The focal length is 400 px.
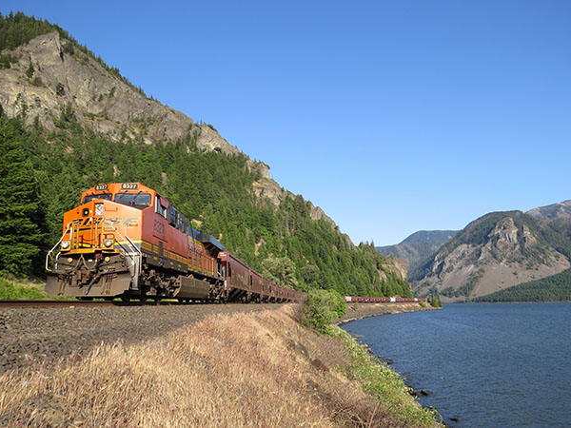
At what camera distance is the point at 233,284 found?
1381 inches

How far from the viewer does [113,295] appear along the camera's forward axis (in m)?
16.6

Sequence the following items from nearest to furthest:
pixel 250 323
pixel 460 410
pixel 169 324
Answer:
pixel 169 324
pixel 250 323
pixel 460 410

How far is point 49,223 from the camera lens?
45.9 metres

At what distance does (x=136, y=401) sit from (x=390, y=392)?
56.4 feet

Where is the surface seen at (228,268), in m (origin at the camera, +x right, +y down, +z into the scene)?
(-4.79, 4.64, 34.00)

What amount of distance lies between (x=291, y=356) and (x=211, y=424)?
935 cm

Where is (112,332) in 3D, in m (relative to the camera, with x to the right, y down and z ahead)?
(-4.16, 2.86, 9.68)

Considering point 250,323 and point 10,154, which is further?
point 10,154

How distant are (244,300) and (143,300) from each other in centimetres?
2160

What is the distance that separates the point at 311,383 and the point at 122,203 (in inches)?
487

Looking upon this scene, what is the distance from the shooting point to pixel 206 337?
34.5ft

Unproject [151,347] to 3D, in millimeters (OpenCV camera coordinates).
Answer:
(-2702, 2703, 8116)

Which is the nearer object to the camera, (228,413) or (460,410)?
(228,413)

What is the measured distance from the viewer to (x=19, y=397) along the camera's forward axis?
166 inches

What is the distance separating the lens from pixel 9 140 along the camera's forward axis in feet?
125

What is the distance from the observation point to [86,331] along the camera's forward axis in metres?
9.45

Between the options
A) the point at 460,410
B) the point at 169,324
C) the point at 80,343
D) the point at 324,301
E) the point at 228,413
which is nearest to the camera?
the point at 228,413

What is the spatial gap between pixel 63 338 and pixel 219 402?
3.94 metres

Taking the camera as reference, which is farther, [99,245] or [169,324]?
[99,245]

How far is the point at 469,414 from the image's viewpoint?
24236 millimetres

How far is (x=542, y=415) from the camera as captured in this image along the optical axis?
2423 cm

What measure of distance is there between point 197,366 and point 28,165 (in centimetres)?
4457
